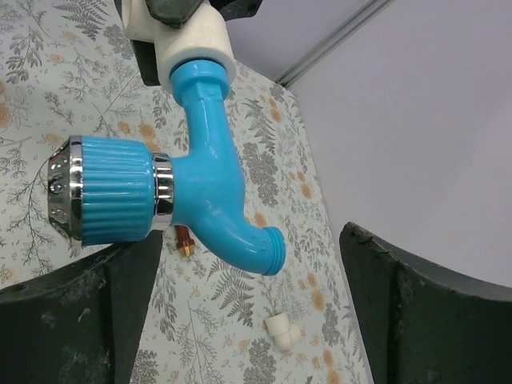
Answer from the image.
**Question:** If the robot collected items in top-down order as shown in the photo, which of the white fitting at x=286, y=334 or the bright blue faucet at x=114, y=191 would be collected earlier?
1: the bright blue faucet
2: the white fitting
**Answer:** 1

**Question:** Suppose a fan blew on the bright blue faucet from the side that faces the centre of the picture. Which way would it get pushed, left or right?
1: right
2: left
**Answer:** 2

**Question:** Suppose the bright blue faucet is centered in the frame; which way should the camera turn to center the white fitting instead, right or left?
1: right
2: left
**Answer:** 1

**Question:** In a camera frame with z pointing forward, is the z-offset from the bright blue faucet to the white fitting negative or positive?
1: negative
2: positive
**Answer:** 2

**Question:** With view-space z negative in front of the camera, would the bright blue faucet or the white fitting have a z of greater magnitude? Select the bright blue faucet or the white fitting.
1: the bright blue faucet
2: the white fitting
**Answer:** 2

